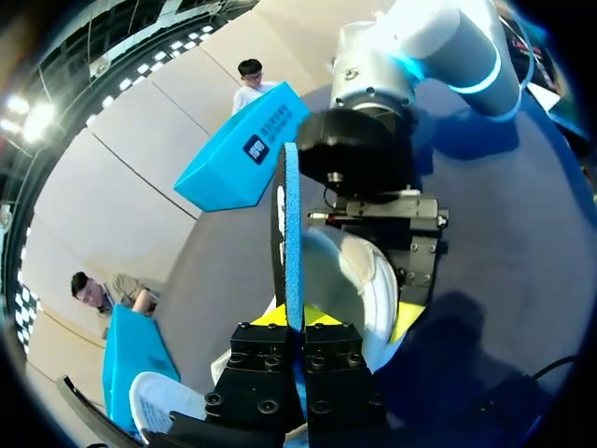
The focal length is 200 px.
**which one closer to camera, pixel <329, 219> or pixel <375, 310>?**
pixel <375, 310>

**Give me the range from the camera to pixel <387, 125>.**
around 12.3 cm

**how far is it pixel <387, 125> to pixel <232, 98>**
around 244.4 cm

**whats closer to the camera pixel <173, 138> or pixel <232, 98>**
pixel <173, 138>

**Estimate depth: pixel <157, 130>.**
around 128.1 cm

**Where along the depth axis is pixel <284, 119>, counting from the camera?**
around 45.9 cm

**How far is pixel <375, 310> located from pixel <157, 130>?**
around 198.9 cm

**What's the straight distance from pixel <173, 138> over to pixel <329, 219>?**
around 189.7 cm

